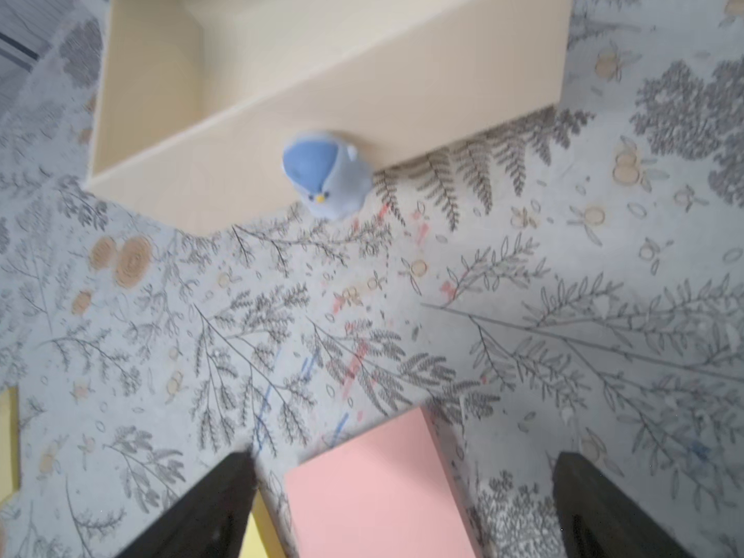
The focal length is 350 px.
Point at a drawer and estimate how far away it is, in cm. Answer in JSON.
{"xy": [399, 56], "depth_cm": 10.1}
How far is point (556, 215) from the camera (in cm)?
17.2
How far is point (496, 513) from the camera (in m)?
0.15
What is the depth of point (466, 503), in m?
0.15
